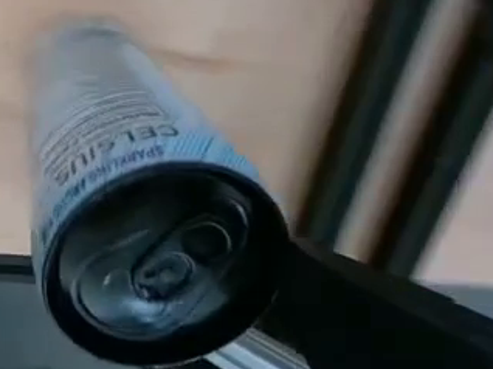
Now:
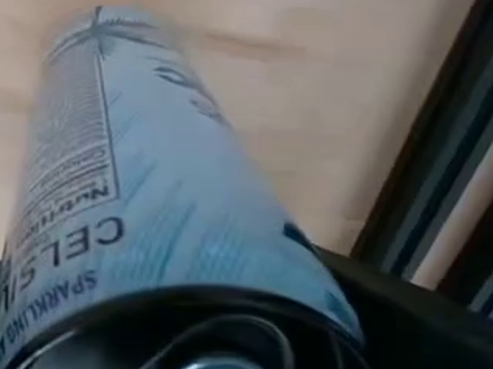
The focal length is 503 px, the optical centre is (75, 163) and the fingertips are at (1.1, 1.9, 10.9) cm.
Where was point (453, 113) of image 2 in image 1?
[358, 108]
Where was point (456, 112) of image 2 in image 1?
[357, 103]
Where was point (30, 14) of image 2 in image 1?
[17, 38]
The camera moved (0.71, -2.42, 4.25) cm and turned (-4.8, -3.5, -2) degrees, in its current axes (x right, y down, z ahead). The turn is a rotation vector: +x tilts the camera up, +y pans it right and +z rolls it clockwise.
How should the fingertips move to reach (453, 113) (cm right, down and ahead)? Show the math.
In image 1: (358, 108)
Lens distortion: small
Corrected for the turn = (358, 108) rotated by (4.8, 3.5, 2) degrees = (406, 73)
Parallax in x = 406 - 453 = -47 px
Pixels from centre = 406 - 75 = 331 px
Depth = (focal length * move right - pixels from centre * move ahead) / parallax = (503 * 0.71 - 331 * 4.25) / (-47) = (357.13 - 1406.75) / (-47) = -1049.62 / (-47) = 22.3 cm
Right of the camera ~ 17.0 cm
Down from the camera ~ -2.2 cm
Offset = (right, down, depth) - fingertips = (17.0, -2.2, 22.3) - (1.1, 1.9, 10.9) = (15.9, -4.1, 11.4) cm
Between the fingers? no
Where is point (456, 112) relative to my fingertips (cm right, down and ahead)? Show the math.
In image 1: (357, 103)
Lens distortion: small
Corrected for the turn = (357, 103) rotated by (4.8, 3.5, 2) degrees = (406, 68)
Parallax in x = 406 - 456 = -50 px
Pixels from centre = 406 - 75 = 331 px
Depth = (focal length * move right - pixels from centre * move ahead) / parallax = (503 * 0.71 - 331 * 4.25) / (-50) = (357.13 - 1406.75) / (-50) = -1049.62 / (-50) = 21.0 cm
Right of the camera ~ 16.1 cm
Down from the camera ~ -2.2 cm
Offset = (right, down, depth) - fingertips = (16.1, -2.2, 21.0) - (1.1, 1.9, 10.9) = (15.0, -4.1, 10.1) cm
Between the fingers? no
